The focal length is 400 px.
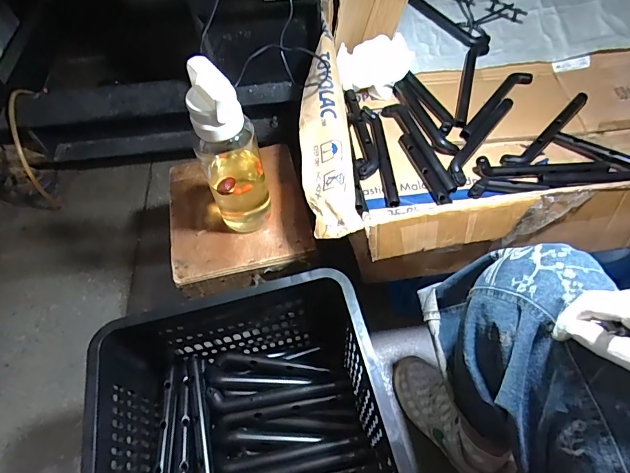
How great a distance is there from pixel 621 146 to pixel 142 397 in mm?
985

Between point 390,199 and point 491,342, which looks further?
point 390,199

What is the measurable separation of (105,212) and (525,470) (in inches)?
40.87

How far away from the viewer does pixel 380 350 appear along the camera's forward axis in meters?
0.82

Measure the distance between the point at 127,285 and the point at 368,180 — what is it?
1.988ft

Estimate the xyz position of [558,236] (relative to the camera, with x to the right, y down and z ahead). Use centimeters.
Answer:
(38.1, 0.1, 61.8)

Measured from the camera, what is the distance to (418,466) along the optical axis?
2.352 feet

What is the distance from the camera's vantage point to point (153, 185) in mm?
1064

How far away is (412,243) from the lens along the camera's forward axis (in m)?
0.56

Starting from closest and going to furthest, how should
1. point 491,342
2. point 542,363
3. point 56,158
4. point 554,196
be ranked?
point 542,363 < point 491,342 < point 554,196 < point 56,158

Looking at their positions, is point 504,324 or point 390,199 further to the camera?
point 390,199

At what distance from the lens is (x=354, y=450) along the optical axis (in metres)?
0.60

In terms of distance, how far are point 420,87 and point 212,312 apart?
63.8 centimetres

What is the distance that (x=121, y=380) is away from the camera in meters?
0.57

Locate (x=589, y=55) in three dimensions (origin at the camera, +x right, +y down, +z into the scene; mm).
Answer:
(594, -391, 853)

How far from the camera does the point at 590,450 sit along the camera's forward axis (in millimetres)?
358

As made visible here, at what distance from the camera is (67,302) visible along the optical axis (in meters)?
0.90

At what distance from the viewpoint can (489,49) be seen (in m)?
0.88

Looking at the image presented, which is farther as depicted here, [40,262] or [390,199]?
[40,262]

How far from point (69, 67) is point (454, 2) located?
1.25 metres

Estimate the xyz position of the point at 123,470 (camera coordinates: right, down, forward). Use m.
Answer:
(-0.250, 0.306, 0.516)

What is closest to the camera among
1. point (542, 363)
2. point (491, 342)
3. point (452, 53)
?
point (542, 363)

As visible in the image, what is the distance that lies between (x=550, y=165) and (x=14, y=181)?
4.008 ft
